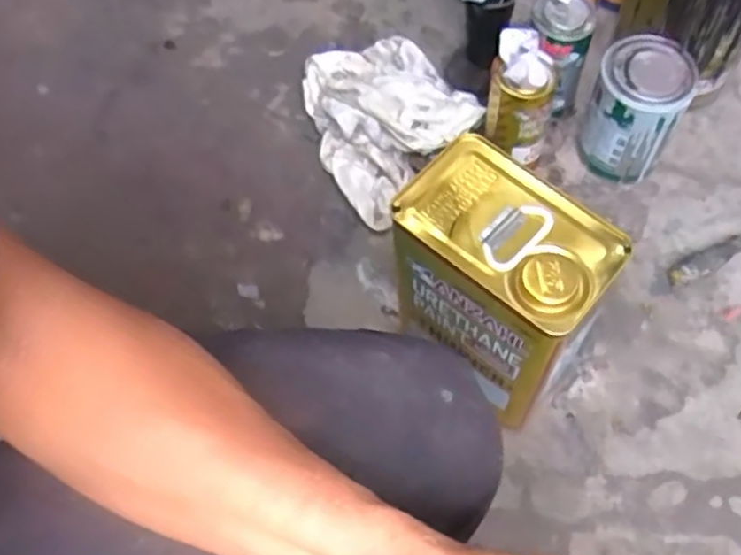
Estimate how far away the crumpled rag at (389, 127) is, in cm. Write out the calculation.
Edges: (305, 60), (422, 164)
Actual size ≈ 19.2 cm
Apparent size = sqrt((422 - 305)^2 + (164 - 60)^2) = 157 px
Focal length ≈ 680 px
Distance from the camera = focal length * actual size / apparent size = 680 * 19.2 / 157 = 83.2 cm
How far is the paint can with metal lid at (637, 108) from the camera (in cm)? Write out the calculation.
Edges: (660, 35), (610, 180)
Actual size ≈ 18.1 cm
Apparent size = sqrt((660 - 610)^2 + (180 - 35)^2) = 153 px
Distance from the camera = focal length * actual size / apparent size = 680 * 18.1 / 153 = 80.4 cm
